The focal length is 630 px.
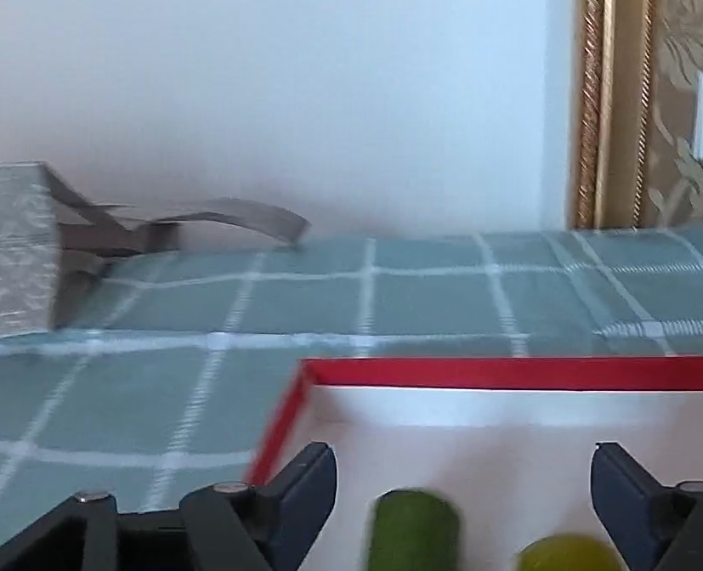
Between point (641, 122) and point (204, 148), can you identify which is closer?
point (641, 122)

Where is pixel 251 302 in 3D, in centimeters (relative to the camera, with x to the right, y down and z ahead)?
(-7.0, 1.1, 44.1)

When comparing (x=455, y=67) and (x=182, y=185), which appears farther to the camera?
(x=182, y=185)

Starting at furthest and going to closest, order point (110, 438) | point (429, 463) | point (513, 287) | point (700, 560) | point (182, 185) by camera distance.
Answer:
point (182, 185) → point (513, 287) → point (110, 438) → point (429, 463) → point (700, 560)

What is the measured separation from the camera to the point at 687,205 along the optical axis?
0.585 m

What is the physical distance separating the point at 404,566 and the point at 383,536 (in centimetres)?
1.5

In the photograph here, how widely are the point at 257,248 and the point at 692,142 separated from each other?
0.432 metres

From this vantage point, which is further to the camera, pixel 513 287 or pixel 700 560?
pixel 513 287

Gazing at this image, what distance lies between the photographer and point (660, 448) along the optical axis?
0.260 meters

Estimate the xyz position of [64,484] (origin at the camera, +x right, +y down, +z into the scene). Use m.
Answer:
(-0.143, 0.093, 0.276)

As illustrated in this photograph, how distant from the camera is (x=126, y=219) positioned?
1.892 ft

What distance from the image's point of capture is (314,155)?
2.214ft

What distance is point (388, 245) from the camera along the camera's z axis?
522 mm

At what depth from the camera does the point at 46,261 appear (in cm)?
40.7

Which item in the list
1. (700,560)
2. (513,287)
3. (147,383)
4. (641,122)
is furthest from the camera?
(641,122)

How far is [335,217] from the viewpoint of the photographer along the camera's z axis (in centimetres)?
70.0

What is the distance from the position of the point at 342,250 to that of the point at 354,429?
0.244 m

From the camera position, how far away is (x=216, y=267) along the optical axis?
0.507 meters

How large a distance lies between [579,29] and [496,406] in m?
0.396

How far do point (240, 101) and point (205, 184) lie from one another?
10.0 centimetres

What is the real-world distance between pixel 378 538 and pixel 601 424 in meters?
0.138

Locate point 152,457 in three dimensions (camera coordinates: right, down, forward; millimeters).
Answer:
(-100, 82, 294)

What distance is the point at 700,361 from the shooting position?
271 mm
